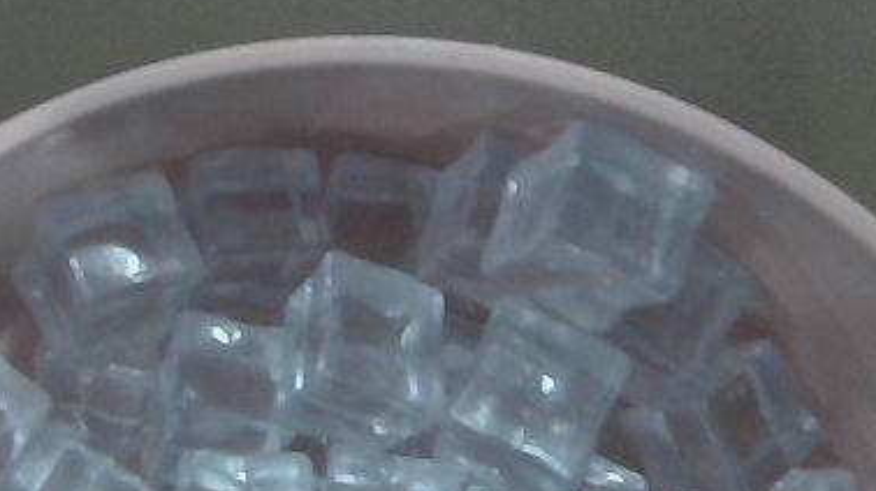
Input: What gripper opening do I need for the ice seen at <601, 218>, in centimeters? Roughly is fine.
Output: roughly 3 cm
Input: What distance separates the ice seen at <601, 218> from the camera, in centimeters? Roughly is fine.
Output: roughly 15 cm
